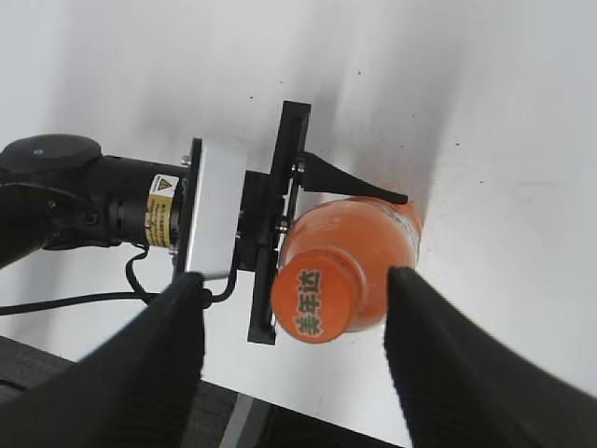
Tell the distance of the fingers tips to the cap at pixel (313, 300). 27 mm.
